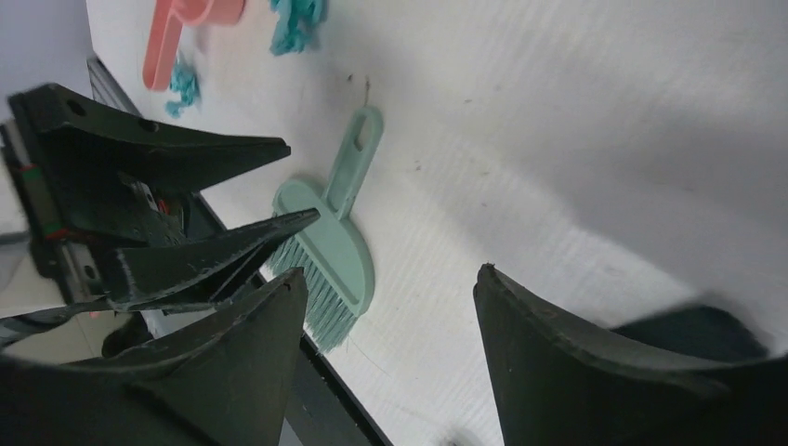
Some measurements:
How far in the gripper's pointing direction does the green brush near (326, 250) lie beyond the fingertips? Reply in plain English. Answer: The forward distance from the fingertips along the approach axis to the green brush near (326, 250) is 0.096 m.
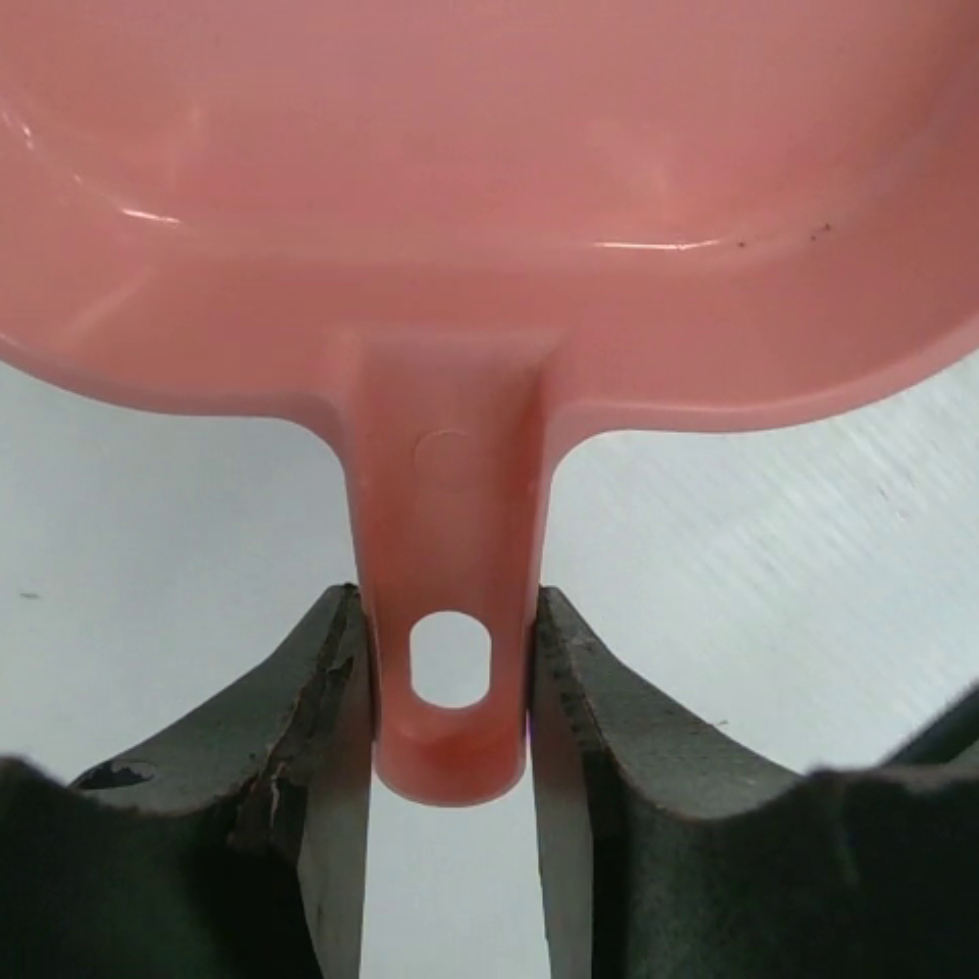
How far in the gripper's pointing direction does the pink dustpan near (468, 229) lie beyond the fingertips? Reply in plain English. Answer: The forward distance from the fingertips along the approach axis to the pink dustpan near (468, 229) is 0.024 m.
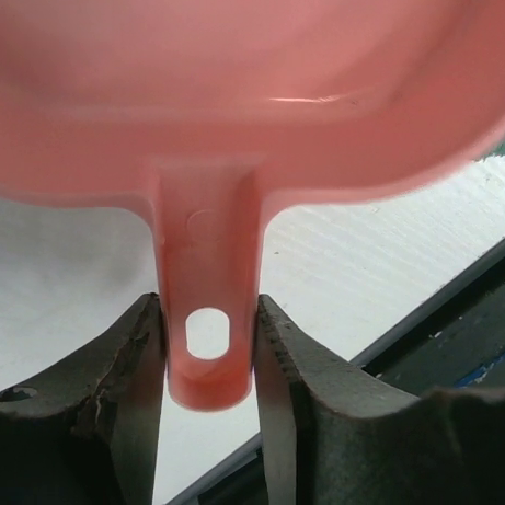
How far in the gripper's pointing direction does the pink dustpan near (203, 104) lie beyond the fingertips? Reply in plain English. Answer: The forward distance from the fingertips along the approach axis to the pink dustpan near (203, 104) is 0.026 m.
